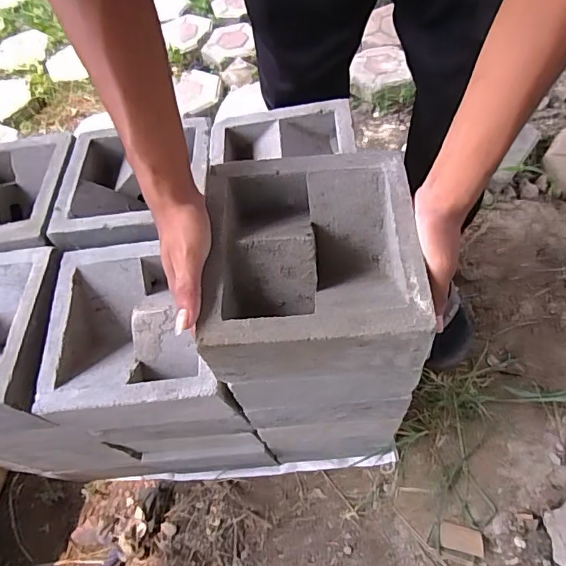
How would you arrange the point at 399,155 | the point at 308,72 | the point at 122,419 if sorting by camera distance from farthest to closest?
the point at 308,72 → the point at 122,419 → the point at 399,155

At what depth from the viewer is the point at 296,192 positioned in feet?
1.614

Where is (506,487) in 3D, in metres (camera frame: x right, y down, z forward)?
(0.403, 0.368, 0.826)

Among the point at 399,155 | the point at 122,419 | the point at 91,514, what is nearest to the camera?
the point at 399,155

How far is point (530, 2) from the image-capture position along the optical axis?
347 millimetres

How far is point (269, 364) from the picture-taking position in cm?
42.7

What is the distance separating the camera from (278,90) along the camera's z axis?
0.703 meters

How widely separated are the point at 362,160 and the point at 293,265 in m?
0.133

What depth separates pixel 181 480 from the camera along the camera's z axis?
936 mm

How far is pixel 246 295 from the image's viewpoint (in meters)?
0.443

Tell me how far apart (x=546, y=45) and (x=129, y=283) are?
1.632ft

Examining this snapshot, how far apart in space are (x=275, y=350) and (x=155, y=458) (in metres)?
0.478

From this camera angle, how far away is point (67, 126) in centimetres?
153.1

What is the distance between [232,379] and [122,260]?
237 mm

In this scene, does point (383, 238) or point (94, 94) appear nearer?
point (383, 238)

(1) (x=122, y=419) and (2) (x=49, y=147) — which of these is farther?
(2) (x=49, y=147)

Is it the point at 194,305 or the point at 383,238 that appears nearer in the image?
the point at 194,305

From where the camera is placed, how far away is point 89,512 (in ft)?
3.063

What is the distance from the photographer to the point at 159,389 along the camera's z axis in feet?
1.651

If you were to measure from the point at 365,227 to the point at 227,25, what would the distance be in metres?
1.442

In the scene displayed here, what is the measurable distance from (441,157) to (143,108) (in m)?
0.267

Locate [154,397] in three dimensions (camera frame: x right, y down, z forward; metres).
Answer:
(-0.131, 0.118, 0.498)

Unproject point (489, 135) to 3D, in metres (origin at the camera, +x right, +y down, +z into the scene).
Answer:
(0.173, -0.124, 0.381)
